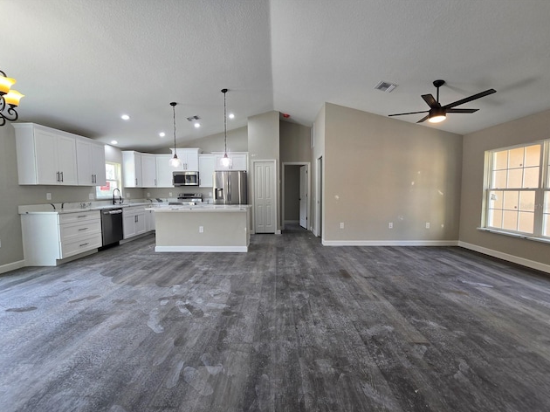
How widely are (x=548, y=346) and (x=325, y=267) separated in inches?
93.0

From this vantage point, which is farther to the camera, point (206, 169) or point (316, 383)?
point (206, 169)

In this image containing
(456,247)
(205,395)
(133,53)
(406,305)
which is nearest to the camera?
(205,395)

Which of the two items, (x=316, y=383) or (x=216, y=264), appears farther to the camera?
(x=216, y=264)

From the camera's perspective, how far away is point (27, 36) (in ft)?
8.12

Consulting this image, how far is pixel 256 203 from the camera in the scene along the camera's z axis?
6.93 metres

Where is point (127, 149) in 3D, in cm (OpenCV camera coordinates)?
(-429, -164, 696)

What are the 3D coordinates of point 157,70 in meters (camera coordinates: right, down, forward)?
(-1.72, -1.98, 3.49)

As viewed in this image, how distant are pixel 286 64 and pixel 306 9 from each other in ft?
4.04

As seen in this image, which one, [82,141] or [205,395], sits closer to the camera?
[205,395]

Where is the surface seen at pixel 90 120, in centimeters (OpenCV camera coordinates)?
(-356, -166, 459)

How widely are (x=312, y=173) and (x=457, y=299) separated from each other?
503 centimetres

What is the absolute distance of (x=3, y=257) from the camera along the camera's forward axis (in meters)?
3.58

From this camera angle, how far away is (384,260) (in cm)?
421

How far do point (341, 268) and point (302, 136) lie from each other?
15.6ft

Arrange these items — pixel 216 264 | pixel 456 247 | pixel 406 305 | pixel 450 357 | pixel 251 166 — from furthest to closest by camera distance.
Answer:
pixel 251 166 → pixel 456 247 → pixel 216 264 → pixel 406 305 → pixel 450 357

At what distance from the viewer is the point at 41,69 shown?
9.76 ft

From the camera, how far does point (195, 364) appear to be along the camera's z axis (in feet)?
5.56

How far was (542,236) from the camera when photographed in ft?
12.3

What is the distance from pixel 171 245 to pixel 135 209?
2075 mm

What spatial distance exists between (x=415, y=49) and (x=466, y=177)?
11.6ft

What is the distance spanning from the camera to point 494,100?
142 inches

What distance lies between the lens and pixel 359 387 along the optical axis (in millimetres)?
1494
